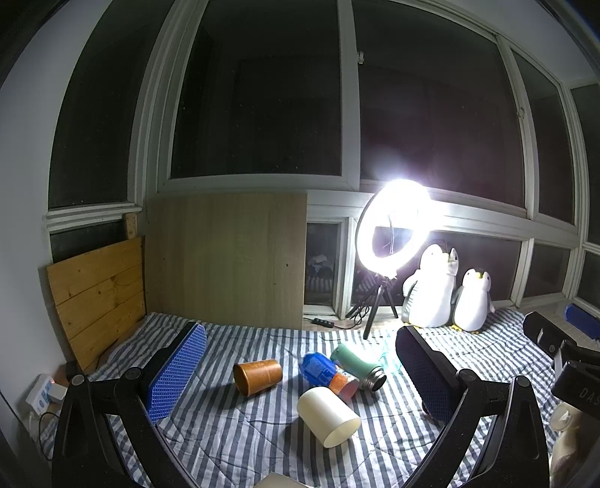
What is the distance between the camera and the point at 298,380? 46.5 centimetres.
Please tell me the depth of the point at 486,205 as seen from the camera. 69.3 centimetres.
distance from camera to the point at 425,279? 69.1 centimetres.
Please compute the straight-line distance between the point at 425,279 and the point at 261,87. 87.1 centimetres.
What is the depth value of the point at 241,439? 29.9 centimetres.
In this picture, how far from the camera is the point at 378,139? 69.3 centimetres.
